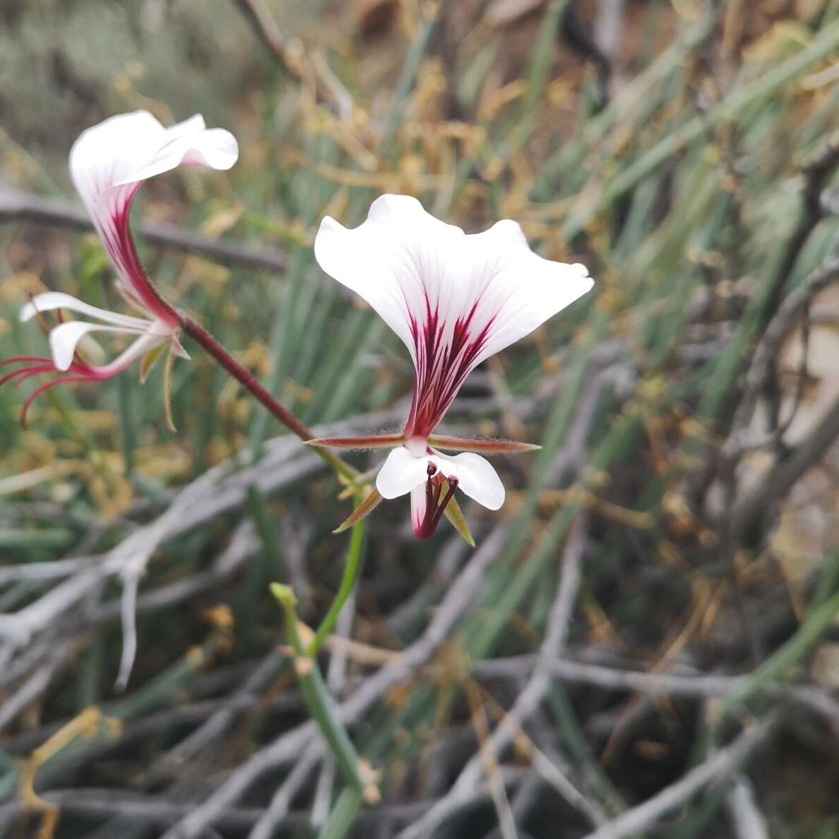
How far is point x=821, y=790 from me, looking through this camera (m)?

roughly 0.38 m

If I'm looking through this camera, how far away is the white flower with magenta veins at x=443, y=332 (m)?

roughly 0.16 m

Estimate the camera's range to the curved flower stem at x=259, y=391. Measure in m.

roughly 0.15 m

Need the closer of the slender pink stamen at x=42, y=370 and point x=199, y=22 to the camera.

the slender pink stamen at x=42, y=370

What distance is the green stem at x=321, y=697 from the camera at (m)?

roughly 0.19 m

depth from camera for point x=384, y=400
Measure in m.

roughly 0.38 m

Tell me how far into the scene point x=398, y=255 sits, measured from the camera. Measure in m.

roughly 0.15 m

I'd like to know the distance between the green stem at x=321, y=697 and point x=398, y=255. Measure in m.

roughly 0.08 m

